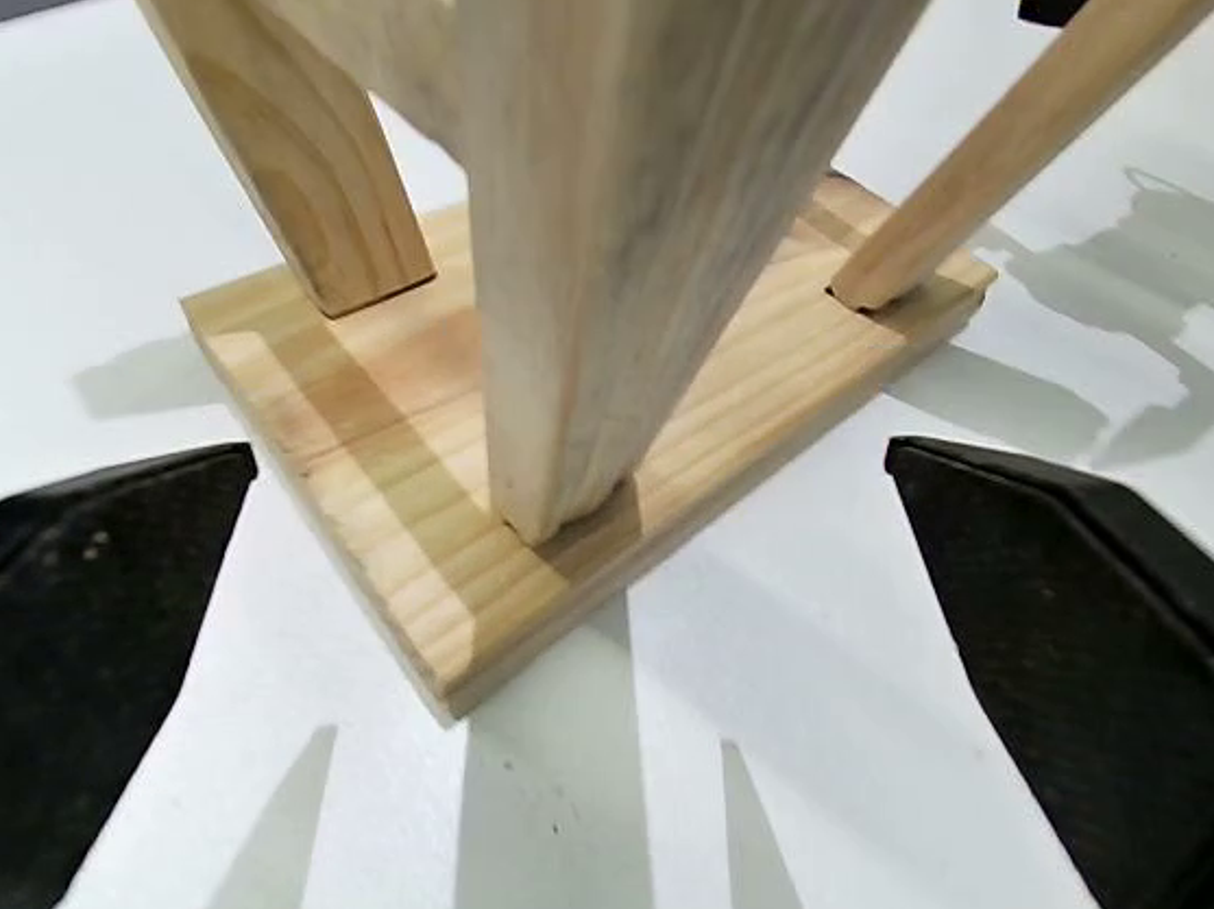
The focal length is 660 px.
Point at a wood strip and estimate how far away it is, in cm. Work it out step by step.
Location: (1112, 46)
Edge pixels: (1040, 58), (1096, 116)
Size in pixels = sqrt((1096 - 1040)**2 + (116 - 58)**2) = 81 px
Physical size ~ 2.0 cm
Distance from the camera = focal length * physical size / size in pixels = 660 * 2.0 / 81 = 16.3 cm
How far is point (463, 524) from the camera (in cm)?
15.5
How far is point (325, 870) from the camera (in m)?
0.12
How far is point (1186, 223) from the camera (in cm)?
31.8
